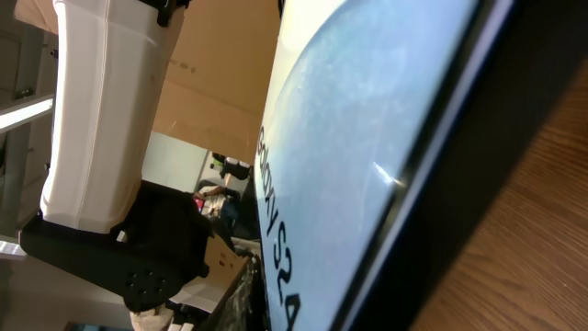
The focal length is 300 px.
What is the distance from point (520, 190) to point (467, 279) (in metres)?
0.127

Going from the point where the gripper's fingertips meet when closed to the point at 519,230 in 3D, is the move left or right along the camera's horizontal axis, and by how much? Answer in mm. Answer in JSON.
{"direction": "right", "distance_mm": 260}

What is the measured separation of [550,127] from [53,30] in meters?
0.959

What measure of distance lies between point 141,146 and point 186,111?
70.7cm

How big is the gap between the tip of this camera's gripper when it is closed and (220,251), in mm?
229

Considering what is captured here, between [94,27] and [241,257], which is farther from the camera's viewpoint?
[241,257]

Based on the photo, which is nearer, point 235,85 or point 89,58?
point 89,58

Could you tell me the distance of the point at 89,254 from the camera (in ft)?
0.754

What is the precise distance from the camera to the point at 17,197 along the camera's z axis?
3.404m

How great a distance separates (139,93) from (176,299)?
18.6cm

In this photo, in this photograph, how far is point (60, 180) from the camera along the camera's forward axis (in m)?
0.208

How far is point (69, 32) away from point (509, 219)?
0.446 meters

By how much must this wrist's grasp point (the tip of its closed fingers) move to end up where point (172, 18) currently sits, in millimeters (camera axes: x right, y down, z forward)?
(-68, -118, 75)

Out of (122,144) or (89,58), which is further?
(122,144)

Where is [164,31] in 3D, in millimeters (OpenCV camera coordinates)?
(-73, -77, 172)

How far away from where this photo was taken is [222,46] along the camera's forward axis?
847 millimetres

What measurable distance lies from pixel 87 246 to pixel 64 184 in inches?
2.05

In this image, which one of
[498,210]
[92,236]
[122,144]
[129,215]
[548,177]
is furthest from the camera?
[498,210]

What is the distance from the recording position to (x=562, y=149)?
1.055 feet

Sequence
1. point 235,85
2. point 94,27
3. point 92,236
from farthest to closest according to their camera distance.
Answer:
point 235,85 > point 92,236 > point 94,27

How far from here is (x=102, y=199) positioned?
221 millimetres

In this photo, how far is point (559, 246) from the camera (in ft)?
0.976

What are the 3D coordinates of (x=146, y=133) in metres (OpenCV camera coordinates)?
(-0.107, -0.022, 0.219)

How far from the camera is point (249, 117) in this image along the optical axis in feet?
2.973

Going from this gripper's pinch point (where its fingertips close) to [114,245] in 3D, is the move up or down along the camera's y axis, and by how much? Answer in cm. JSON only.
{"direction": "down", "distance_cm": 2.9}

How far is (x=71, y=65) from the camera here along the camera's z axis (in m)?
0.173

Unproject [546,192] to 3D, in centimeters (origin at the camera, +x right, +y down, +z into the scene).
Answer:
(27.9, 3.1, 32.3)
